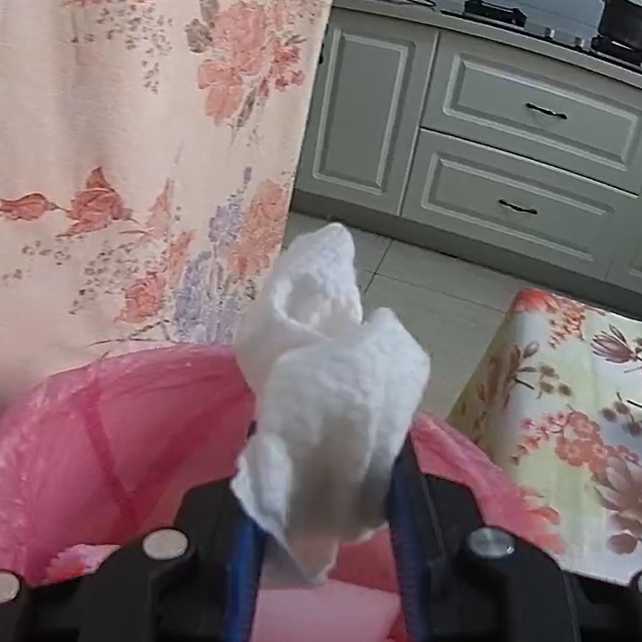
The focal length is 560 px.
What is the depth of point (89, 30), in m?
0.261
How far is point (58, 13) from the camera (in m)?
0.241
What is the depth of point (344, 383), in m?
0.111
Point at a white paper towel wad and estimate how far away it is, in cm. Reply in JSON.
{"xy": [339, 386], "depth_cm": 11.0}
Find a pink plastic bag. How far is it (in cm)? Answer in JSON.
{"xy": [96, 456], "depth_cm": 28.8}
